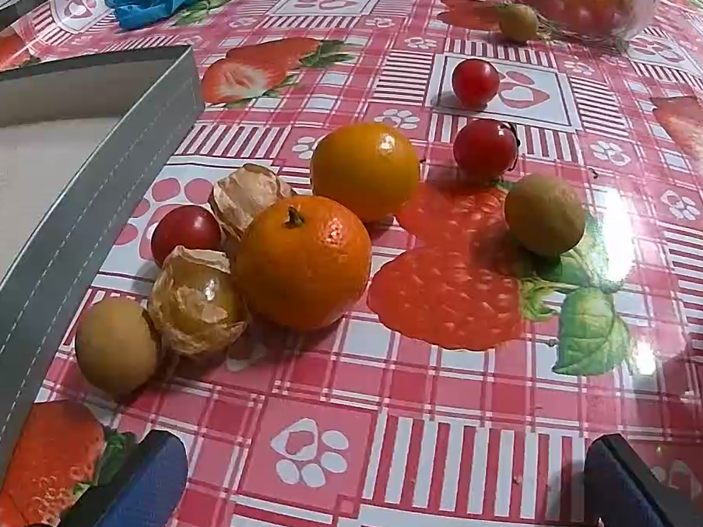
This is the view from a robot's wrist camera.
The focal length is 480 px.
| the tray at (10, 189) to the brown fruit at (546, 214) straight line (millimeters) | 232 |
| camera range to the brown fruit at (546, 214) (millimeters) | 140 |
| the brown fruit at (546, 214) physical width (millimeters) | 26 |
